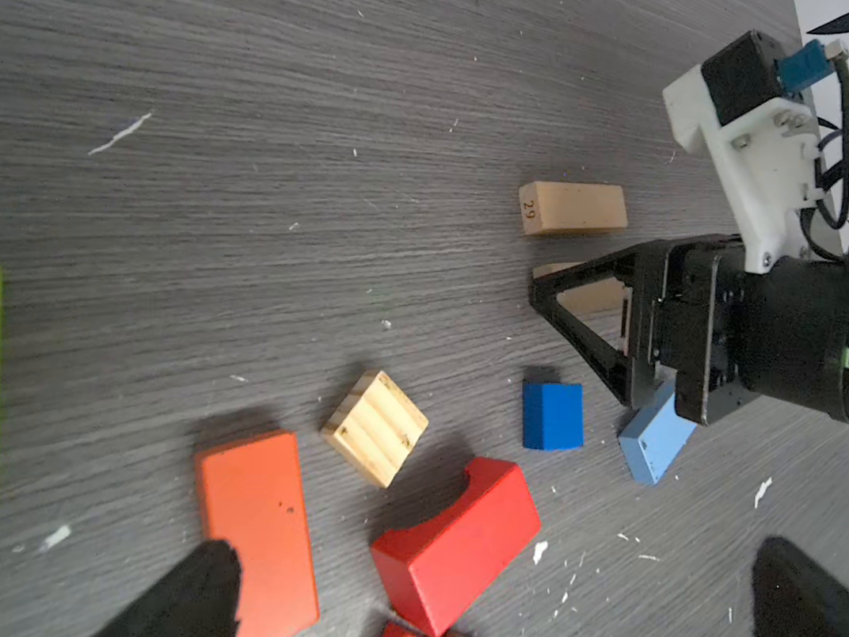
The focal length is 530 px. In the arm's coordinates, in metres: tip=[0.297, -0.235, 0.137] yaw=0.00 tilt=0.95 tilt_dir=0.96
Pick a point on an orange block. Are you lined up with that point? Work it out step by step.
Orange block: at (256, 538)
Spot straight below the gripper: (277, 504)
Offset right in the image ≈ -0.006 m
Offset up in the image ≈ -0.009 m
Image right, in the arm's axes = (cos(yaw), sin(yaw)) = (cos(0.00), sin(0.00)) = (1.000, 0.000)
Image up, in the arm's axes = (-sin(yaw), cos(yaw)) = (0.000, 1.000)
Move = offset right × image right + offset up × image up = -0.006 × (1.000, 0.000) + (-0.009) × (0.000, 1.000) = (-0.006, -0.009) m
New position = tip + move = (0.297, -0.235) + (-0.006, -0.009) = (0.291, -0.244) m
Distance to move = √((-0.006)² + (-0.009)²) = 0.011 m
Lined up (within 0.02 m)? 0.011 < 0.02, so yes
